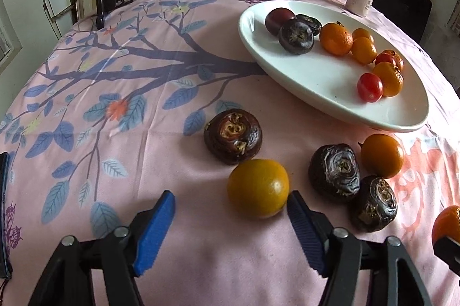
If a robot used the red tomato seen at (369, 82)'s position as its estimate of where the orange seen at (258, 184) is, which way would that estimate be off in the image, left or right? right
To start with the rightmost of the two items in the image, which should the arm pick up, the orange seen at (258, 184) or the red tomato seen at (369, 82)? the red tomato
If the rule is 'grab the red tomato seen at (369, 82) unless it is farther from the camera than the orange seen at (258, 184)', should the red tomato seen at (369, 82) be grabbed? no
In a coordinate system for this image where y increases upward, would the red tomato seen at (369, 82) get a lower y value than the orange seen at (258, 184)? no
